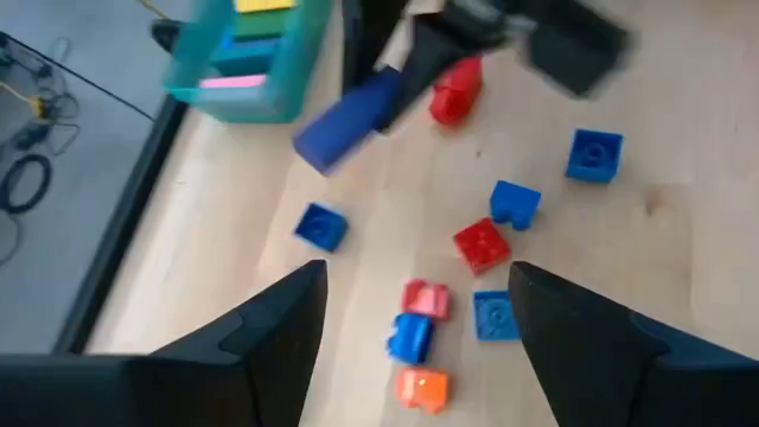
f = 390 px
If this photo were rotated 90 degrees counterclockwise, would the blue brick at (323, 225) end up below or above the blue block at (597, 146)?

below

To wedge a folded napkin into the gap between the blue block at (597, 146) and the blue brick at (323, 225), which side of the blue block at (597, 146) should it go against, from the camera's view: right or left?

left

